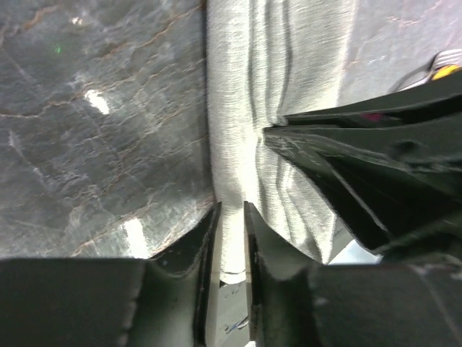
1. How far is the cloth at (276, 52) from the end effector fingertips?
about 0.08 metres
